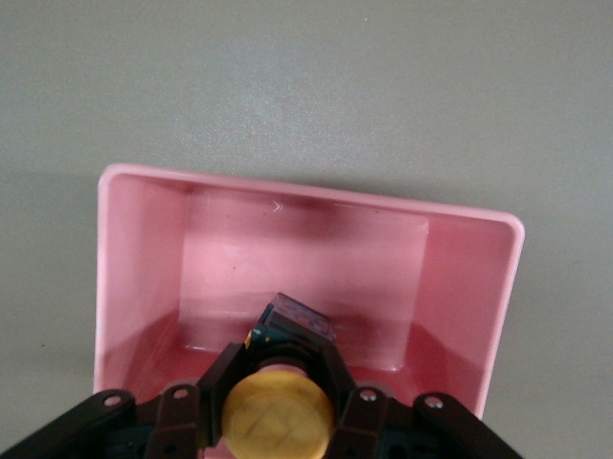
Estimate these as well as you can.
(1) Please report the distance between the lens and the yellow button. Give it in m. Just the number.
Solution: 0.125
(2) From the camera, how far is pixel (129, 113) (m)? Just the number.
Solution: 0.185
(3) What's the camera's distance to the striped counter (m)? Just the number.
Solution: not in the image
